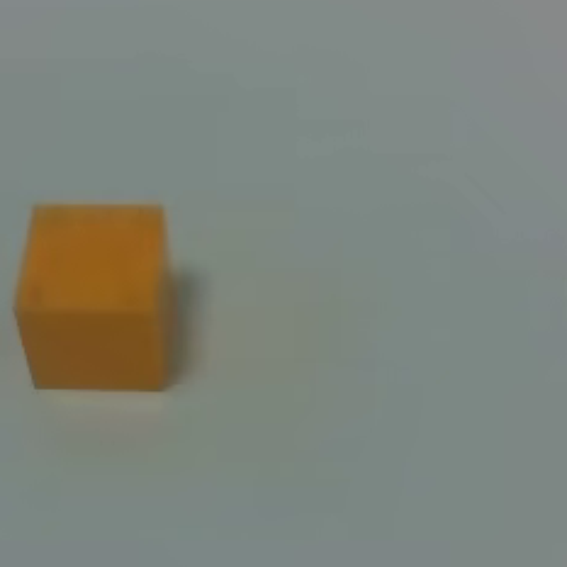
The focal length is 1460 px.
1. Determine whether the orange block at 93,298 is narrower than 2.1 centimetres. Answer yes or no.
no
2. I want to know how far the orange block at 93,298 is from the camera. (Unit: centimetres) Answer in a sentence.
In this image, the depth of the orange block at 93,298 is roughly 41.0 centimetres.
